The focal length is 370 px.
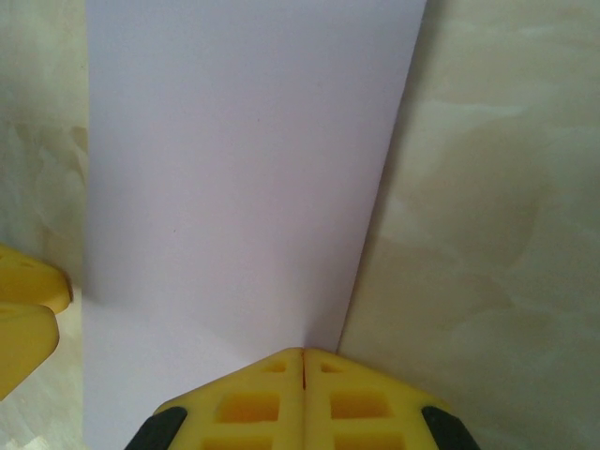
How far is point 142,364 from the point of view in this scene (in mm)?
128

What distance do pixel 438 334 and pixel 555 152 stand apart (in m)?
0.041

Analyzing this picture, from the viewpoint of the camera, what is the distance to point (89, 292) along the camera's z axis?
137 millimetres

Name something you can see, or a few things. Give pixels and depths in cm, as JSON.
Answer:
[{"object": "paper", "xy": [244, 169], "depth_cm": 9.2}]

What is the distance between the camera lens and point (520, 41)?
0.199ft

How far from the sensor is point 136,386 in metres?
0.133

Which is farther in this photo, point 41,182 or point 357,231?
point 41,182

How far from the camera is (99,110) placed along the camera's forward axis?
115mm

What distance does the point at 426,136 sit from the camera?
7.1 cm

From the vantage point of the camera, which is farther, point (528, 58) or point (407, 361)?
point (407, 361)

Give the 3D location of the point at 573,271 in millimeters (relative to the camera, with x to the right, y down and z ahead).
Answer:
(47, 7, 63)

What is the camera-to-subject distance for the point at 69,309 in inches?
5.76

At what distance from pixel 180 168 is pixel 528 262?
0.086 metres

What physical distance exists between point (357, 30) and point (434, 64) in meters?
0.017

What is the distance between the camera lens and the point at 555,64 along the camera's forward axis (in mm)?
59

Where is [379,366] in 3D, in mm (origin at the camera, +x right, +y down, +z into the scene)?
(18, 31, 84)

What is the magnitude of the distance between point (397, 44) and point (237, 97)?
39 millimetres

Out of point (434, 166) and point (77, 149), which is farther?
point (77, 149)
